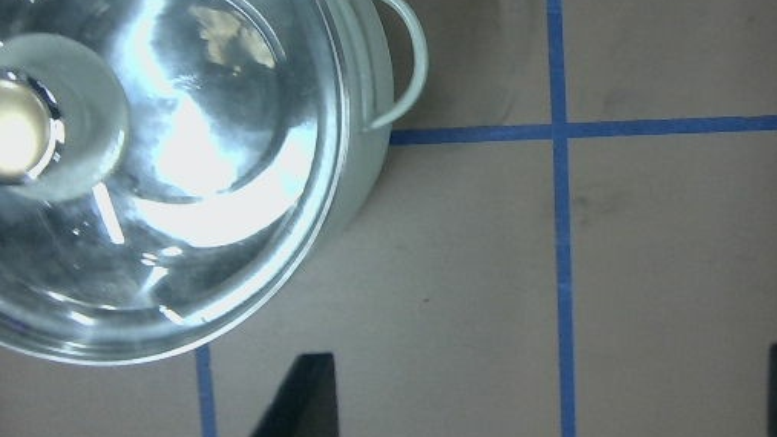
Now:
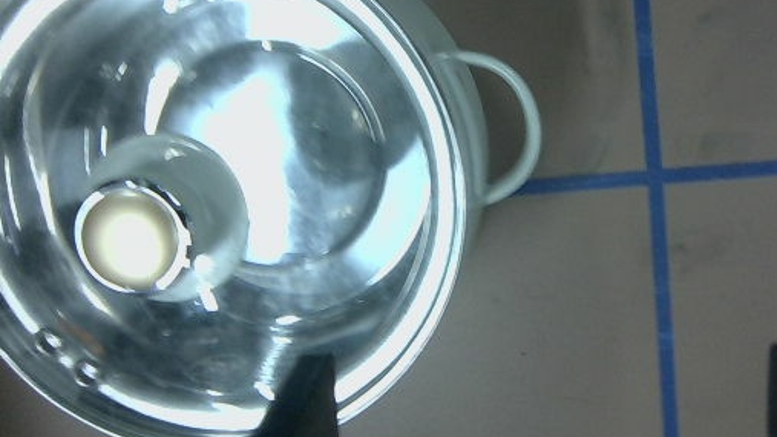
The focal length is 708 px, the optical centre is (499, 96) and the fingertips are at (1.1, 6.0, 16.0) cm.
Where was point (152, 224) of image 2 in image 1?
[28, 117]
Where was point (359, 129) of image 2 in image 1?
[264, 65]
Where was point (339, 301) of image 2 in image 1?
[232, 240]
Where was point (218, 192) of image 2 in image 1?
[101, 97]
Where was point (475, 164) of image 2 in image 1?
[364, 89]
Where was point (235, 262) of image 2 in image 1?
[111, 171]
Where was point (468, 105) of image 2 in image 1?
[360, 33]
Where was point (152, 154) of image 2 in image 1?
[40, 51]
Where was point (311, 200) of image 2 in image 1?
[211, 134]
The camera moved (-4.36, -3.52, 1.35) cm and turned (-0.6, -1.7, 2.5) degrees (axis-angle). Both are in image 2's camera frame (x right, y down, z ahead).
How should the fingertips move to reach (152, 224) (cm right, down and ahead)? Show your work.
Match in image 1: (28, 117)
Lens distortion: small
Corrected for the turn = (28, 117) rotated by (0.6, 1.7, -2.5) degrees = (59, 129)
Shift in y = 129 - 224 = -95 px
Pixels from centre = 129 - 96 = 33 px
Depth = (focal length * move down - pixels from centre * move ahead) / shift = (708 * (-3.52) - 33 * 1.35) / (-95) = (-2492.16 - 44.55) / (-95) = -2536.71 / (-95) = 26.7 cm
Right of the camera = (x - centre x) * depth / focal length = (152 - 499) * 26.7 / 708 = -13.1 cm
Down from the camera = (y - centre y) * depth / focal length = (224 - 96) * 26.7 / 708 = 4.8 cm
Offset = (right, down, depth) - fingertips = (-13.1, 4.8, 26.7) - (1.1, 6.0, 16.0) = (-14.2, -1.2, 10.7) cm
Between the fingers? no
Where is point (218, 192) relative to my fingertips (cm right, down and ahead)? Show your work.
Match in image 1: (101, 97)
Lens distortion: small
Corrected for the turn = (101, 97) rotated by (0.6, 1.7, -2.5) degrees = (128, 106)
Shift in x = 128 - 218 = -90 px
Pixels from centre = 128 - 499 = -371 px
Depth = (focal length * move right - pixels from centre * move ahead) / shift = (708 * (-4.36) - (-371) * 1.35) / (-90) = (-3086.88 - (-500.85)) / (-90) = -2586.03 / (-90) = 28.7 cm
Right of the camera = (x - centre x) * depth / focal length = (218 - 499) * 28.7 / 708 = -11.4 cm
Down from the camera = (y - centre y) * depth / focal length = (192 - 96) * 28.7 / 708 = 3.9 cm
Offset = (right, down, depth) - fingertips = (-11.4, 3.9, 28.7) - (1.1, 6.0, 16.0) = (-12.5, -2.1, 12.7) cm
Between the fingers? no
